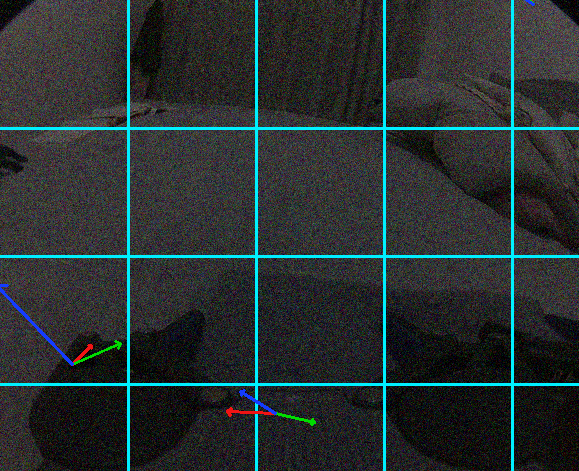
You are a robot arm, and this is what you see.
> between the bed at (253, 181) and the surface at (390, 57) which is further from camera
The surface at (390, 57)
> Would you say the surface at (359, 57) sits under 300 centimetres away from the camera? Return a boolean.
True
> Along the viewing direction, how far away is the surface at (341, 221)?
~28.2 centimetres
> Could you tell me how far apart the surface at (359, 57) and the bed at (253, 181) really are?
~219.4 centimetres
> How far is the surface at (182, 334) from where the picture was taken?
~10.7 centimetres
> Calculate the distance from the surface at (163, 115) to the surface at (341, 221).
~93.4 centimetres
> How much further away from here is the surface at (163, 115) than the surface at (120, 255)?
~67.7 centimetres
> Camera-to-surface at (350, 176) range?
~43.5 centimetres
